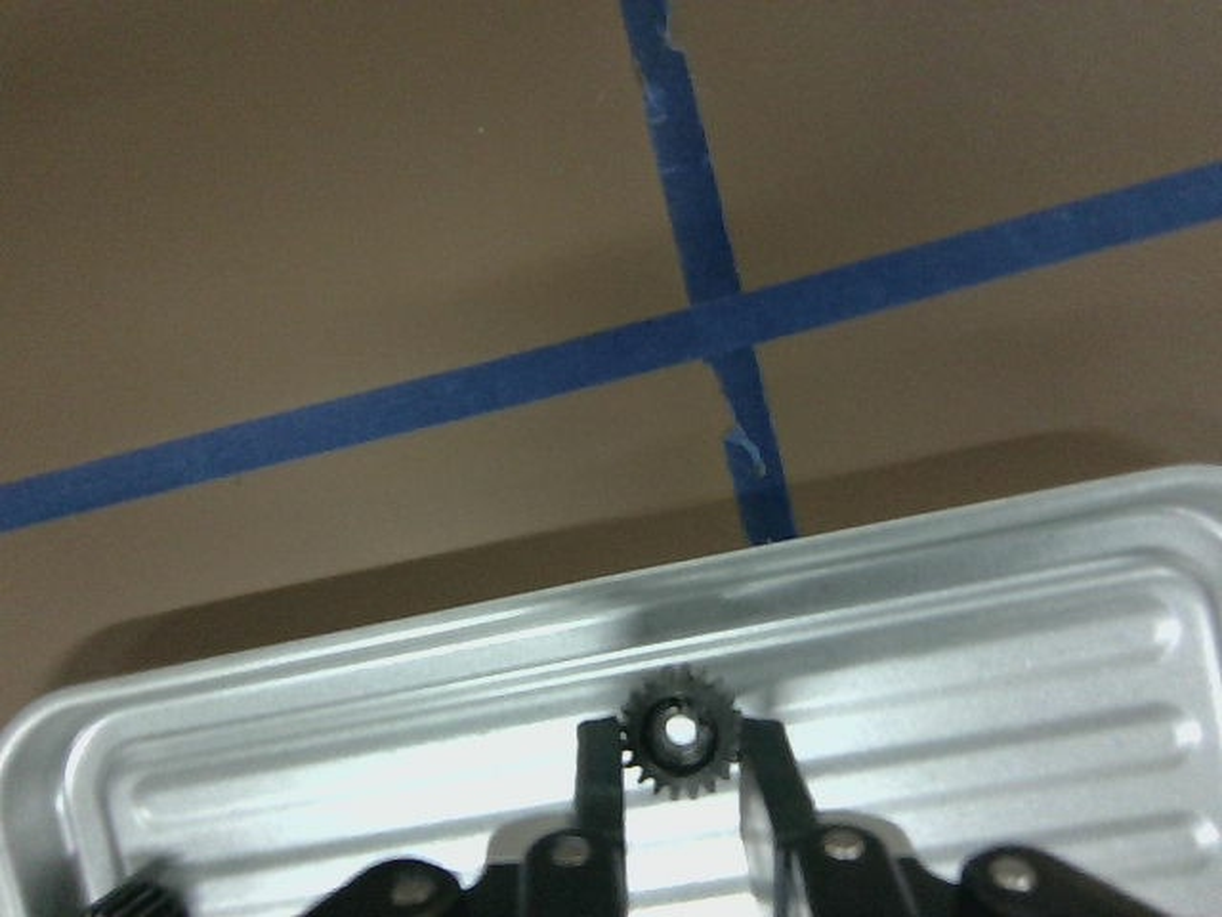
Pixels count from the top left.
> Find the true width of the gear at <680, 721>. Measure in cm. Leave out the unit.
2.0
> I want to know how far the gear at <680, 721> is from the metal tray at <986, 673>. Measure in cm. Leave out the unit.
5.8
